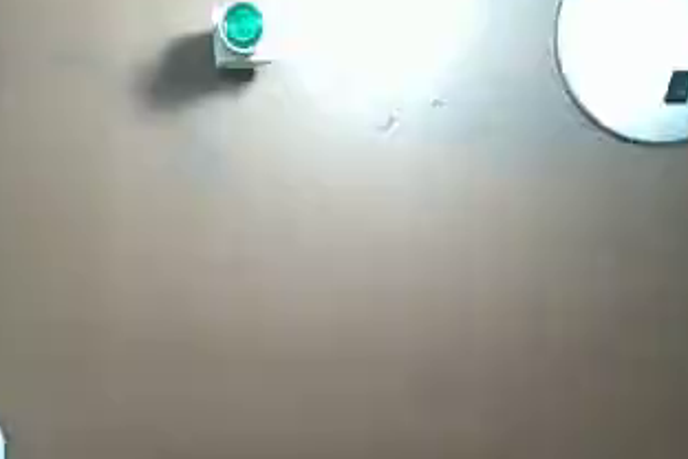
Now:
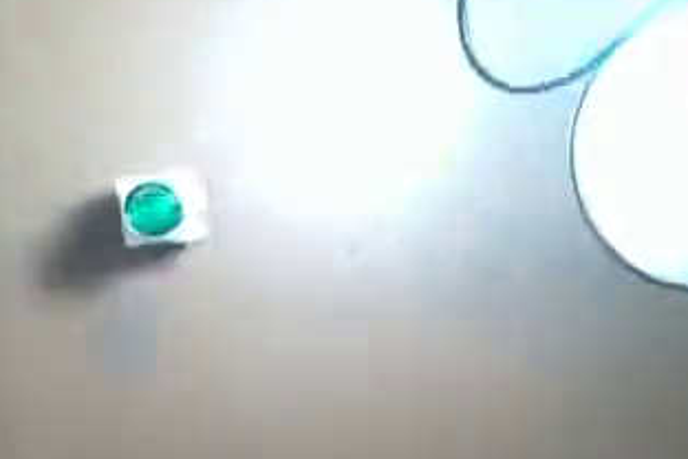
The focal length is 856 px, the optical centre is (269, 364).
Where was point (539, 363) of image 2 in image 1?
[521, 193]
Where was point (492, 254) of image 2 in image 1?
[490, 103]
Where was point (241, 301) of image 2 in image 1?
[293, 126]
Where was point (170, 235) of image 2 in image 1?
[254, 49]
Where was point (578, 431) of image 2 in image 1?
[548, 251]
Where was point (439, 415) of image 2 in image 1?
[441, 230]
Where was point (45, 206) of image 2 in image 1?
[146, 38]
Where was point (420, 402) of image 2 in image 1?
[426, 218]
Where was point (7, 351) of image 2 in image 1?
[107, 153]
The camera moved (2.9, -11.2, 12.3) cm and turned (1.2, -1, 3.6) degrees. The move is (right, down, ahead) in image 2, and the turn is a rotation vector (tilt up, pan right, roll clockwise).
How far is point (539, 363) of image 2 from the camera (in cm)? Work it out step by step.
In image 1: (521, 193)
Lens distortion: small
Without the rotation = (521, 193) rotated by (-1.2, 1, -3.6) degrees = (526, 195)
Disparity in y = 195 - 363 = -168 px
Pixels from centre = 195 - 364 = -169 px
Depth = (focal length * move down - pixels from centre * move ahead) / disparity = (856 * (-11.2) - (-169) * 12.3) / (-168) = (-9587.2 - (-2078.7)) / (-168) = -7508.5 / (-168) = 44.7 cm
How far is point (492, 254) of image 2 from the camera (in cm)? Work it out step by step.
In image 1: (490, 103)
Lens distortion: small
Without the rotation = (490, 103) rotated by (-1.2, 1, -3.6) degrees = (488, 108)
Disparity in y = 108 - 254 = -146 px
Pixels from centre = 108 - 364 = -256 px
Depth = (focal length * move down - pixels from centre * move ahead) / disparity = (856 * (-11.2) - (-256) * 12.3) / (-146) = (-9587.2 - (-3148.8)) / (-146) = -6438.4 / (-146) = 44.1 cm
